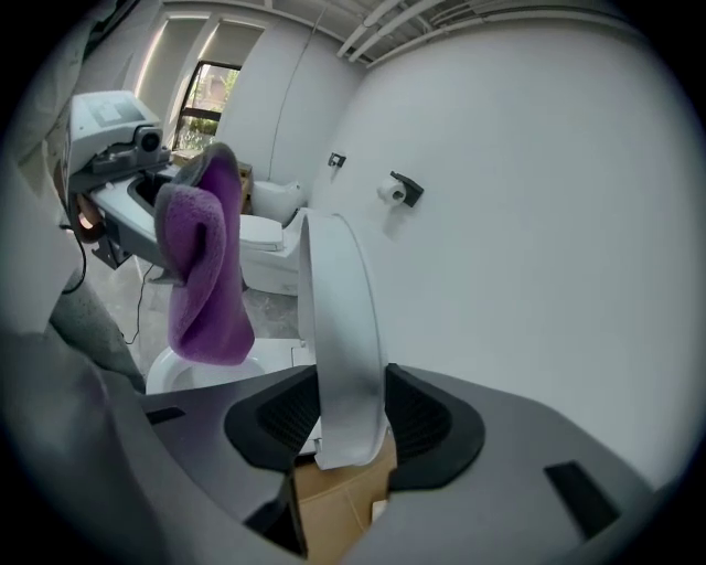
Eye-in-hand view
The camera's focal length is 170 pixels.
Prompt: Which of point (412, 241) and point (494, 253) is at the front, depth-wise?
Response: Point (494, 253)

Prompt: Which of point (406, 132) and point (434, 273) is at the front, depth-wise?
Response: Point (434, 273)

Prompt: Which of point (380, 141) and point (506, 309) is at the front, depth-wise?
Response: Point (506, 309)

Prompt: Estimate how far from the lens point (362, 210) is.
Response: 1018 mm

Prompt: Can you estimate how far point (506, 309) is from point (412, 241)?
Response: 441 mm

Prompt: In the actual world, point (362, 210) is how far from point (380, 141)?
Response: 538 mm

